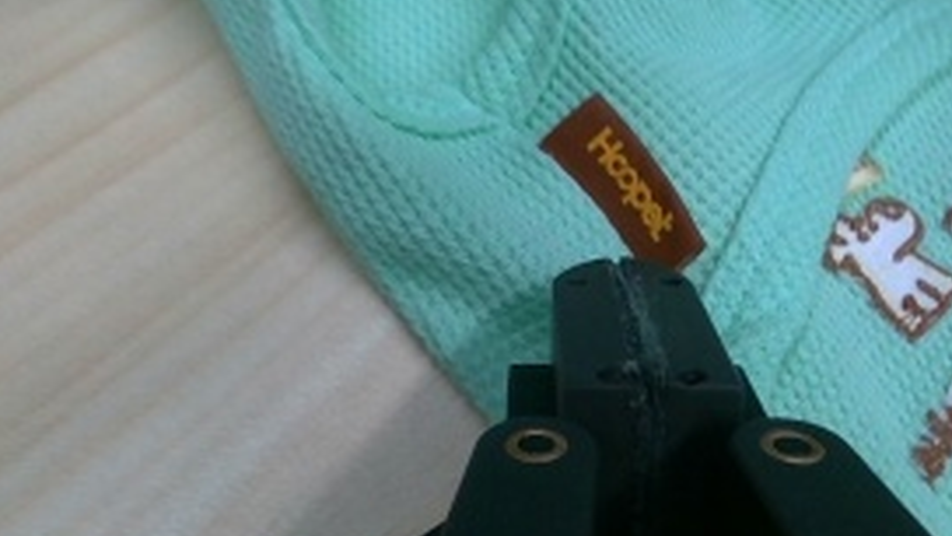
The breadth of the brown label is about 10mm.
